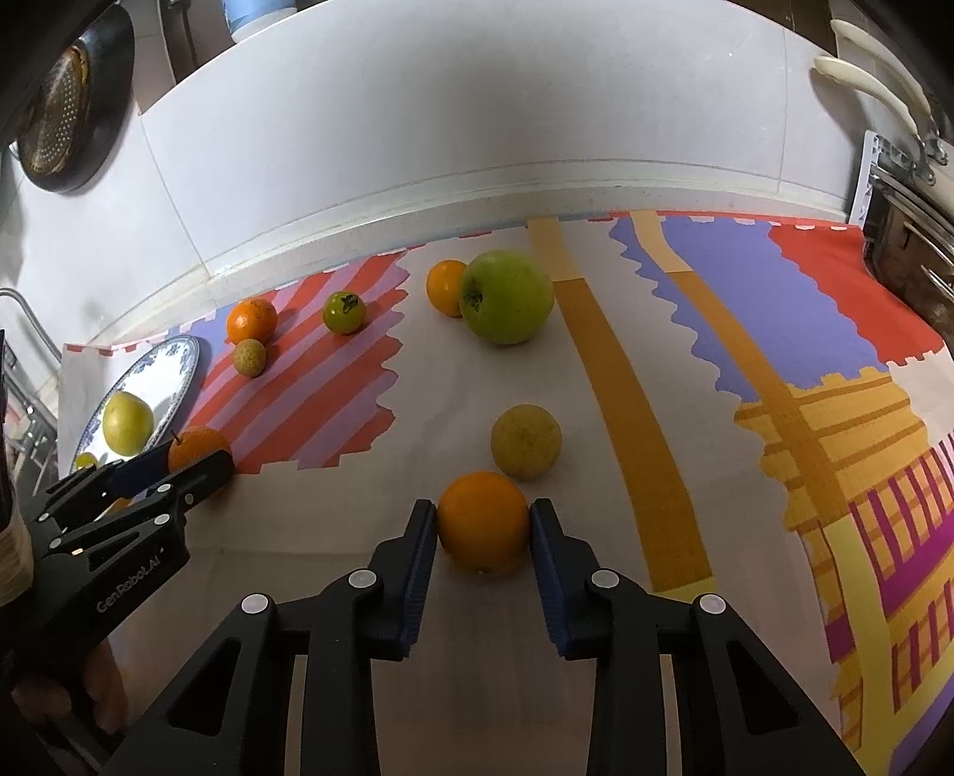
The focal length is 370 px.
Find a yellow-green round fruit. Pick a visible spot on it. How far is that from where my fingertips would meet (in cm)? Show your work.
Where the fingertips would meet: pixel (484, 511), depth ≈ 12.9 cm
Yellow-green round fruit: pixel (525, 441), depth ≈ 13.0 cm
Ahead = object depth − fingertip depth = 13.0 − 12.9 = 0.1 cm
Right of the fingertips ≈ 1.5 cm
Down from the fingertips ≈ -2.5 cm
Total distance = √(ahead² + right² + down²) = √(0.1² + 1.5² + (-2.5)²) = 2.9 cm
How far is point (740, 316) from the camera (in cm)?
18.1
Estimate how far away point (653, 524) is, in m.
0.12
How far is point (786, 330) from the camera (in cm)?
16.8
